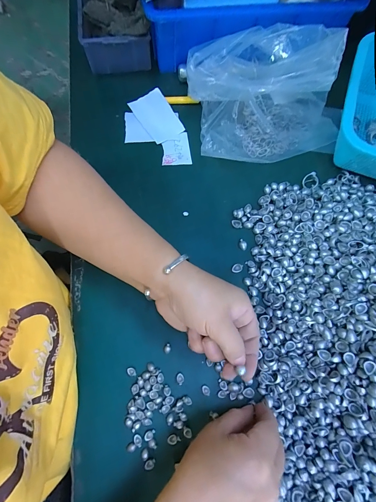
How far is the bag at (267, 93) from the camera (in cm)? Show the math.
Edge pixels: (186, 68), (339, 68)
Real size ≈ 19.4 cm
Size in pixels = 339 - 186 = 153 px
Focal length ≈ 260 px
Distance from the camera = focal length * real size / size in pixels = 260 * 19.4 / 153 = 33.0 cm
